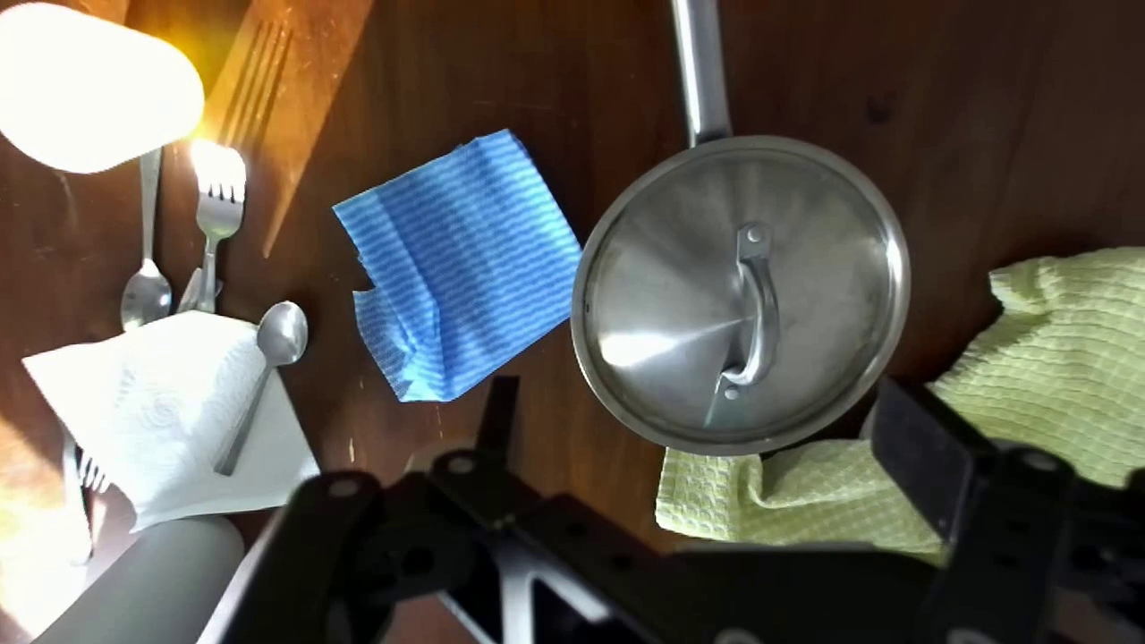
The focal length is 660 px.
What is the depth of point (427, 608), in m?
0.549
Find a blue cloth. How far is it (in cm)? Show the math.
Pixel: (470, 269)
Opposite edges: (357, 320), (566, 220)
Size in the image = sqrt((566 - 357)^2 + (320 - 220)^2) = 232 px
Real size: about 16.0 cm
Distance from the camera = focal length * real size / size in the image = 660 * 16.0 / 232 = 45.5 cm
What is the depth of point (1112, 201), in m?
0.452
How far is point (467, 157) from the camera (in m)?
0.415
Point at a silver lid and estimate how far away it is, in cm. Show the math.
Pixel: (661, 296)
Opposite edges: (574, 295), (907, 295)
Size in the image = 907 - 574 = 333 px
Real size: about 18.9 cm
Distance from the camera = focal length * real size / size in the image = 660 * 18.9 / 333 = 37.5 cm
